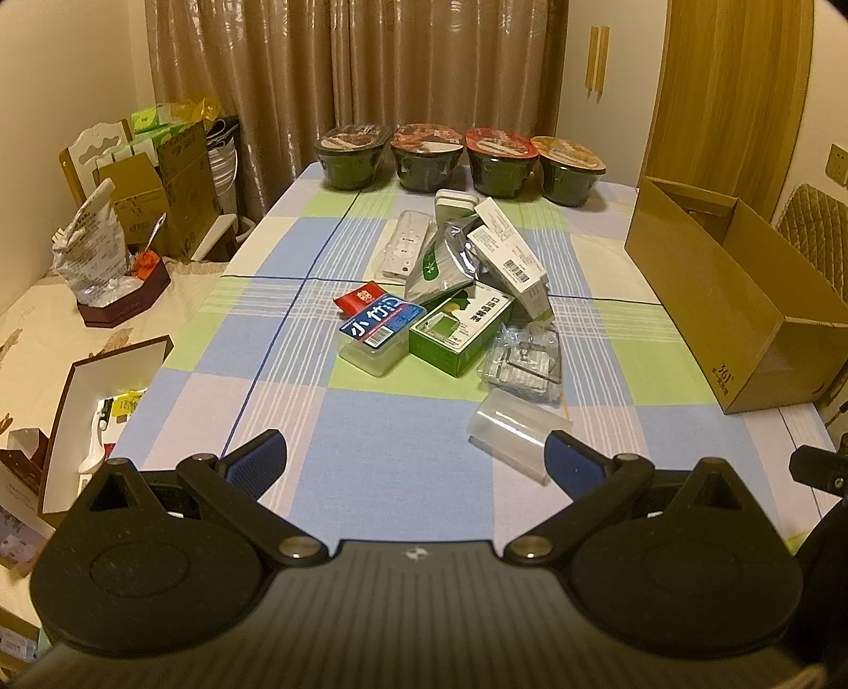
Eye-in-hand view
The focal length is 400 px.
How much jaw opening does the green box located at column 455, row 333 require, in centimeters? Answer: ~6.2 cm
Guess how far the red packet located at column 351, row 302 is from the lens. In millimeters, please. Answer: ~413 mm
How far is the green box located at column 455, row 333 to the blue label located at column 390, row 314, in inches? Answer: ~2.6 in
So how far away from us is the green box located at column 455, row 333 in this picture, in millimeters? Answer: ~363 mm
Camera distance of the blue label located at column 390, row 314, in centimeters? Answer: ~38.1 cm
